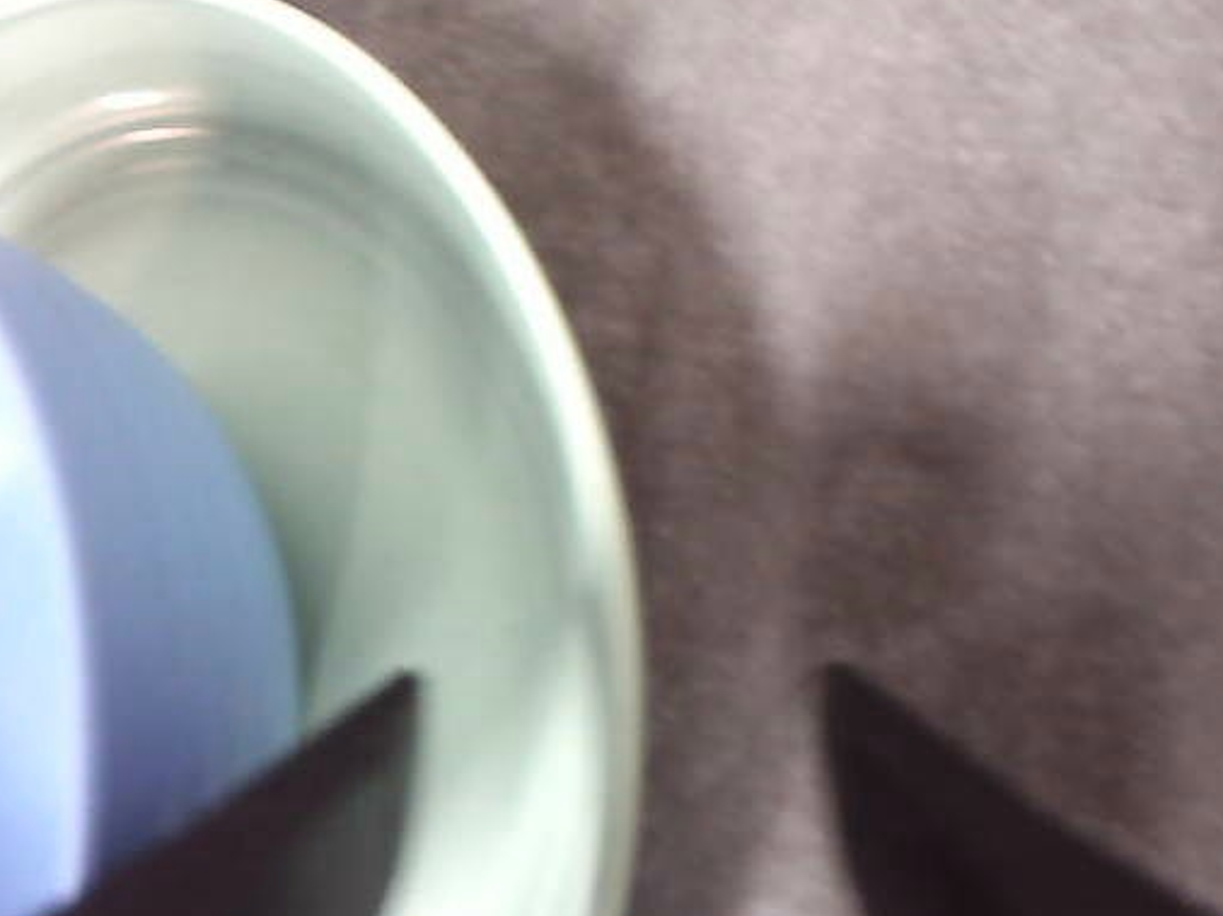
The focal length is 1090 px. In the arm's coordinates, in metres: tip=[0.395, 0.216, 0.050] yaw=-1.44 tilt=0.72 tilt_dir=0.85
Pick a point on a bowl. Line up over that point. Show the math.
Bowl: at (61, 648)
Going straight down, the gripper lands at: (624, 703)
Gap right in the picture ≈ -0.028 m
Gap up in the picture ≈ 0.007 m
Picture right, in the arm's axes = (cos(yaw), sin(yaw)) = (cos(-1.44), sin(-1.44)) = (0.130, -0.991)
Picture up, in the arm's axes = (-sin(yaw), cos(yaw)) = (0.991, 0.130)
Move = gap right * picture right + gap up * picture up = -0.028 * (0.130, -0.991) + 0.007 * (0.991, 0.130) = (0.003, 0.029) m
Target = tip + move = (0.395, 0.216) + (0.003, 0.029) = (0.398, 0.245) m
Distance to move = sqrt(0.003^2 + 0.029^2) = 0.029 m
Lined up before moving (within 0.02 m)? 0.029 >= 0.02, so no
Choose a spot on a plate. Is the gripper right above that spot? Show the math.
Plate: at (165, 131)
Going straight down, the gripper lands at: (624, 703)
Gap right in the picture ≈ -0.079 m
Gap up in the picture ≈ 0.083 m
Picture right, in the arm's axes = (cos(yaw), sin(yaw)) = (cos(-1.44), sin(-1.44)) = (0.130, -0.991)
Picture up, in the arm's axes = (-sin(yaw), cos(yaw)) = (0.991, 0.130)
Move = gap right * picture right + gap up * picture up = -0.079 * (0.130, -0.991) + 0.083 * (0.991, 0.130) = (0.072, 0.089) m
Target = tip + move = (0.395, 0.216) + (0.072, 0.089) = (0.467, 0.305) m
Distance to move = sqrt(0.072^2 + 0.089^2) = 0.114 m
Lined up (within 0.02 m)? 0.114 >= 0.02, so no
